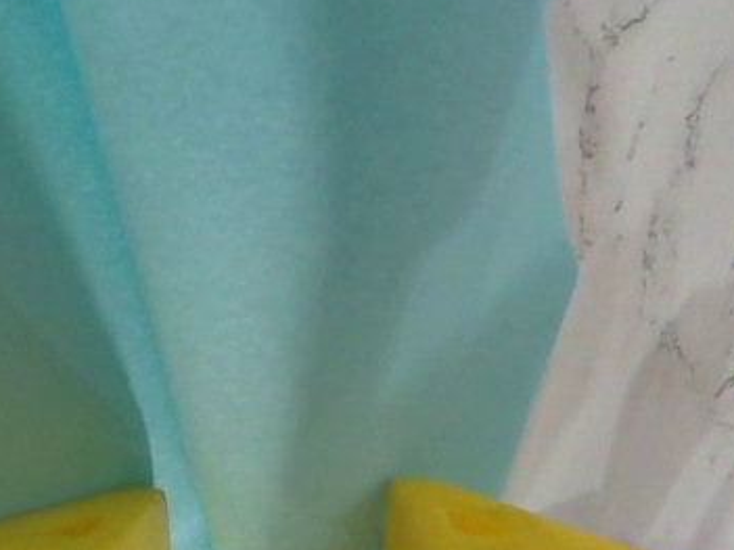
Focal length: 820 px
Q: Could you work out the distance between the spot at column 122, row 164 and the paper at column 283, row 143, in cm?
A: About 1.8 cm.
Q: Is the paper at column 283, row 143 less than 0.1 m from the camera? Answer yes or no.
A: Yes.
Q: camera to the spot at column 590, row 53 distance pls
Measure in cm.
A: About 11.4 cm.
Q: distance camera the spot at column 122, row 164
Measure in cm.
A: About 6.8 cm.
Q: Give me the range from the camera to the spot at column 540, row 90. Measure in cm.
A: About 10.7 cm.
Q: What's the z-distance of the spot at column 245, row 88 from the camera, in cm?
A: About 7.4 cm.
